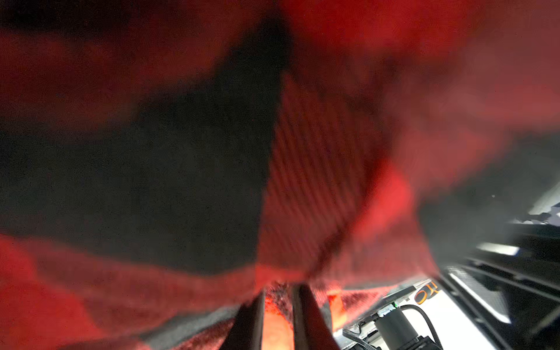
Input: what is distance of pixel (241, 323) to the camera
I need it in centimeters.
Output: Approx. 6.4 cm
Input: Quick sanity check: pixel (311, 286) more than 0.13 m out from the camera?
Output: No
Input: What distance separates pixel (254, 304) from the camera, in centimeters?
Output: Approx. 7.3 cm
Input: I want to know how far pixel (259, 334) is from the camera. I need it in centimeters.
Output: Approx. 6.8 cm
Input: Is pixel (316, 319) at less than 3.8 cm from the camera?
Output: No
